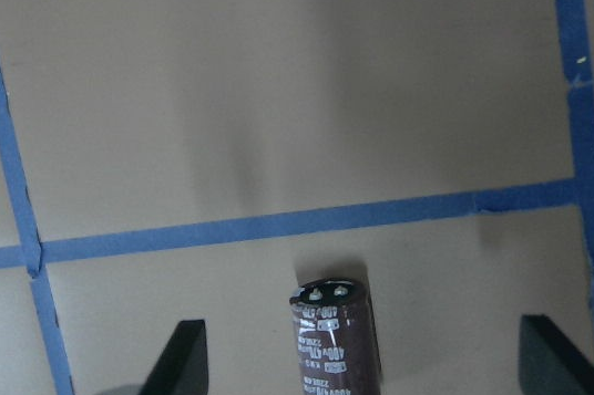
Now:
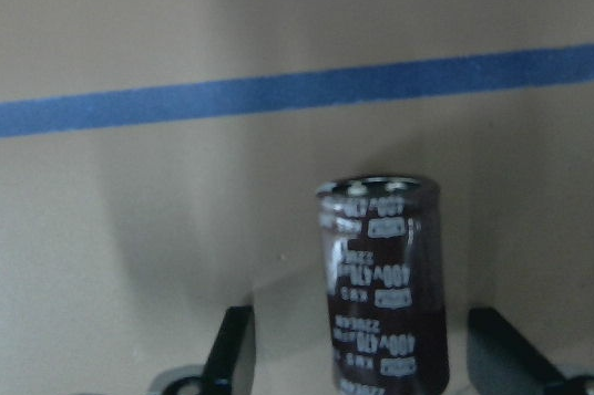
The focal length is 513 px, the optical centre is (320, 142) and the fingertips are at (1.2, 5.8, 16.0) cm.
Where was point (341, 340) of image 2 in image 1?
[308, 391]
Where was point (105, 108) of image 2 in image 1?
[159, 239]
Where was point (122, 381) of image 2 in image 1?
out of view
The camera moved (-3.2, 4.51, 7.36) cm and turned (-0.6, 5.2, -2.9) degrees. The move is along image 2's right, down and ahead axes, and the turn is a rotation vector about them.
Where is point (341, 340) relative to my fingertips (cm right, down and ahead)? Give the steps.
Match in image 1: (308, 391)
Lens distortion: small
With the camera's turn undone = (308, 391) rotated by (0.6, -5.2, 2.9) degrees = (249, 384)
Shift in x = 249 - 341 = -92 px
Pixels from centre = 249 - 320 = -71 px
Depth = (focal length * move right - pixels from centre * move ahead) / shift = (513 * (-3.2) - (-71) * 7.36) / (-92) = (-1641.6 - (-522.56)) / (-92) = -1119.04 / (-92) = 12.2 cm
Right of the camera = (x - centre x) * depth / focal length = (341 - 320) * 12.2 / 513 = 0.5 cm
Down from the camera = (y - centre y) * depth / focal length = (340 - 142) * 12.2 / 513 = 4.7 cm
From the fingertips = (right, down, depth) - fingertips = (0.5, 4.7, 12.2) - (1.2, 5.8, 16.0) = (-0.7, -1.1, -3.8) cm
Would the fingertips close on that exact spot? maybe
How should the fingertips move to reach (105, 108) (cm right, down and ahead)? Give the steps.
Match in image 1: (159, 239)
Lens distortion: small
With the camera's turn undone = (159, 239) rotated by (0.6, -5.2, 2.9) degrees = (102, 227)
Shift in y = 227 - 108 = 119 px
Pixels from centre = 227 - 142 = 85 px
Depth = (focal length * move down - pixels from centre * move ahead) / shift = (513 * 4.51 - 85 * 7.36) / 119 = (2313.63 - 625.6) / 119 = 1688.03 / 119 = 14.2 cm
Right of the camera = (x - centre x) * depth / focal length = (105 - 320) * 14.2 / 513 = -6.0 cm
Down from the camera = (y - centre y) * depth / focal length = (108 - 142) * 14.2 / 513 = -0.9 cm
From the fingertips = (right, down, depth) - fingertips = (-6.0, -0.9, 14.2) - (1.2, 5.8, 16.0) = (-7.2, -6.7, -1.8) cm
Would the fingertips close on that exact spot? no
